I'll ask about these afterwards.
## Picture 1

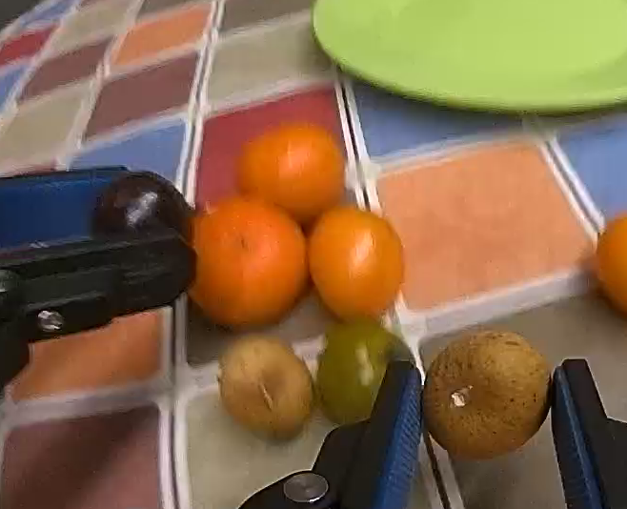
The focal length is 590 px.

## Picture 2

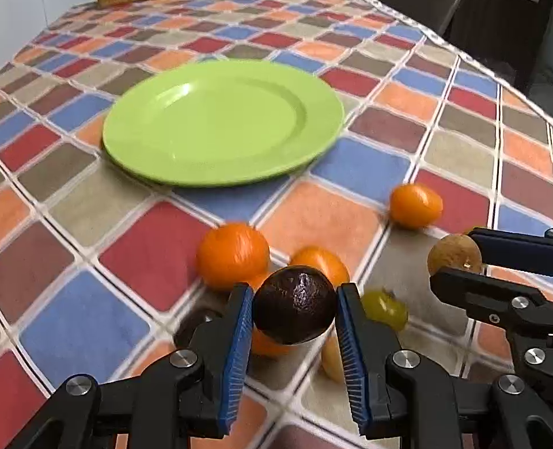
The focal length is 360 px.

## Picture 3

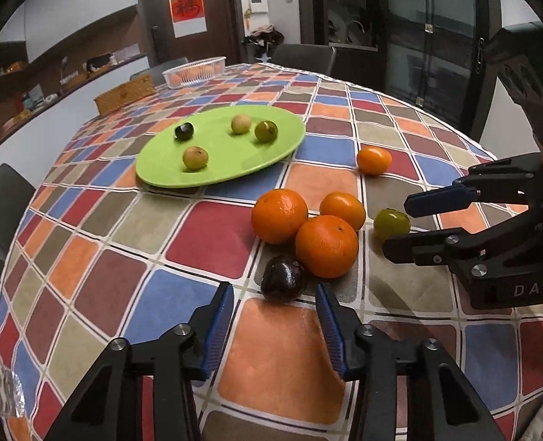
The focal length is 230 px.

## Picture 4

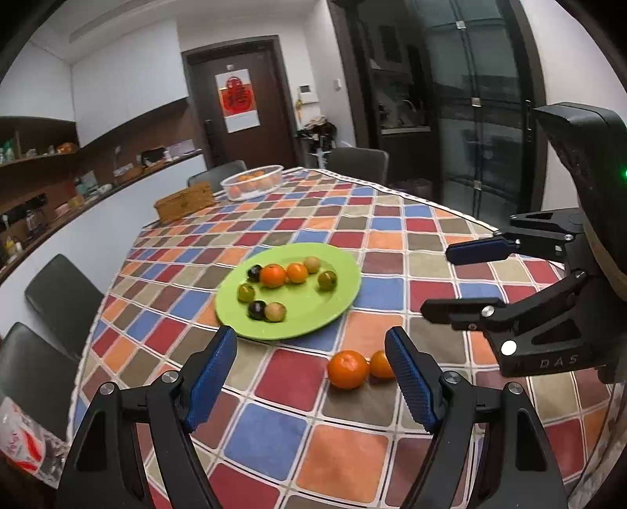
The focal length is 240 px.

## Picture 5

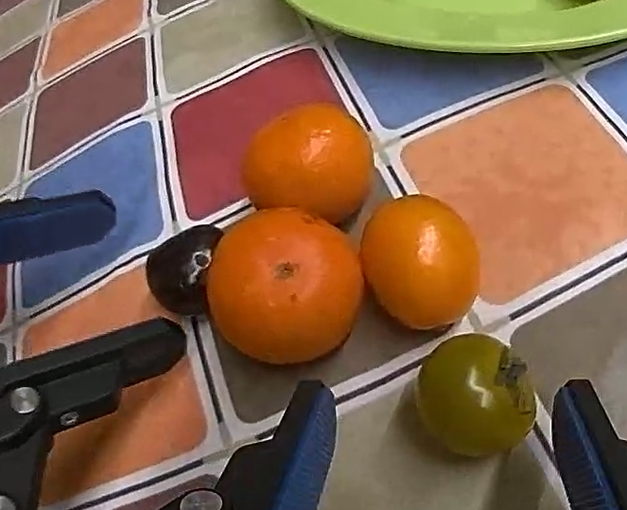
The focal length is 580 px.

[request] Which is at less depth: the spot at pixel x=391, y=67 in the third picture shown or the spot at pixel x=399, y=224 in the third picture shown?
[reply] The spot at pixel x=399, y=224 in the third picture shown is closer to the camera.
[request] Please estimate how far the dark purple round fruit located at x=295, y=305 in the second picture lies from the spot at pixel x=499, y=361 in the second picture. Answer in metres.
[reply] It's about 0.142 m.
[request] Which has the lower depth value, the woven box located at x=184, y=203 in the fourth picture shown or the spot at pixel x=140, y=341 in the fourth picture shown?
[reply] The spot at pixel x=140, y=341 in the fourth picture shown, by the look of it.
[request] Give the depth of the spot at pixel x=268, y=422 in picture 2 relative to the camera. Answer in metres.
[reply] Close to 0.149 m.
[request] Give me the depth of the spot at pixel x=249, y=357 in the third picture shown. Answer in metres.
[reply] Close to 0.110 m.
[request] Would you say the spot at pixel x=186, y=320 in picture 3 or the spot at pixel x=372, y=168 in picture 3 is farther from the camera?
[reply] My answer is the spot at pixel x=372, y=168 in picture 3.
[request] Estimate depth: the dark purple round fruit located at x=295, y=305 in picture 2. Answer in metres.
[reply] 0.112 m, roughly.
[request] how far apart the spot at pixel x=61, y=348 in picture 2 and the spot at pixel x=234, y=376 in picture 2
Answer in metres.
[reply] It's about 0.143 m.
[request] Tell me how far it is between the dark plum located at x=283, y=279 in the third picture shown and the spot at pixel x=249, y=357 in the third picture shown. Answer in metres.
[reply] approx 0.050 m
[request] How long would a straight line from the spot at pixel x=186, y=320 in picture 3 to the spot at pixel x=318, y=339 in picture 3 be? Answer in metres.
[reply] They're about 0.082 m apart.
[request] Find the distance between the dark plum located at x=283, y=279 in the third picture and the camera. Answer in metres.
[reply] I'd say 0.124 m.
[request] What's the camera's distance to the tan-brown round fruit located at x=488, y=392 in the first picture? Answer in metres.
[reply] 0.110 m, roughly.
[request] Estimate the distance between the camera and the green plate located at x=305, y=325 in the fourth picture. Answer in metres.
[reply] It's 0.276 m away.
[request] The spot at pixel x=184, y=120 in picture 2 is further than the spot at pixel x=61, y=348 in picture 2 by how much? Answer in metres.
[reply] That's about 0.149 m.
